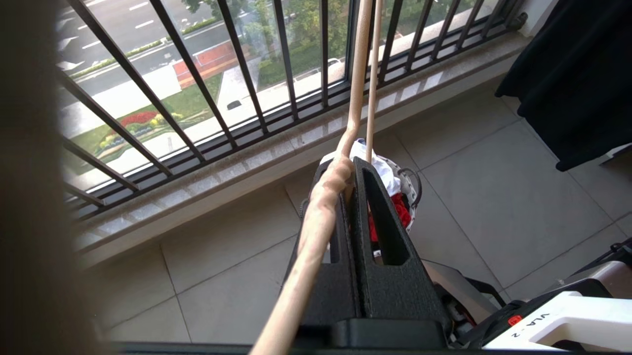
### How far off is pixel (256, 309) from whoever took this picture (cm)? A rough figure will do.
137 centimetres

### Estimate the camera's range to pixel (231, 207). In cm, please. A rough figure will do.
150 centimetres

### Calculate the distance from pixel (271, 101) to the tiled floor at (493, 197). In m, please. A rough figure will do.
1.11 metres

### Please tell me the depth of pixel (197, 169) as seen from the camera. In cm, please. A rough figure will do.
128 centimetres

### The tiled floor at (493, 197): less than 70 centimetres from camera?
Nope

